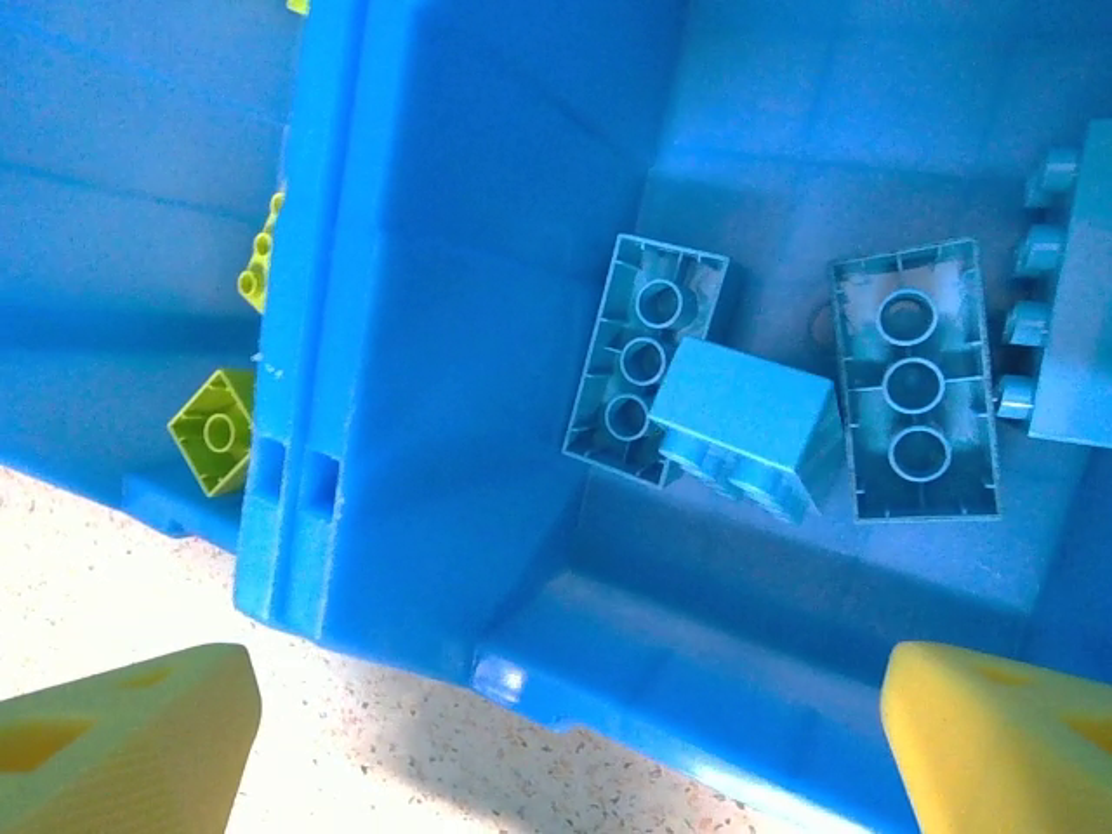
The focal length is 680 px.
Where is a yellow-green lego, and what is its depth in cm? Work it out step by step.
Pixel: (211, 430)
Endpoints: (208, 496), (212, 376)
Span in the image = sqrt((212 - 208)**2 + (496 - 376)**2) = 120 px
Actual span ~ 4.0 cm
Depth = focal length * actual span / span in the image = 680 * 4.0 / 120 = 22.7 cm
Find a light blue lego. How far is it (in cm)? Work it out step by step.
Pixel: (666, 287)
Endpoints: (622, 472), (680, 247)
Span in the image = sqrt((680 - 622)**2 + (472 - 247)**2) = 232 px
Actual span ~ 6.2 cm
Depth = focal length * actual span / span in the image = 680 * 6.2 / 232 = 18.2 cm
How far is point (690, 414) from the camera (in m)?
0.15
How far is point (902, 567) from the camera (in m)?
0.18
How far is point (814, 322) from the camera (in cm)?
18.4
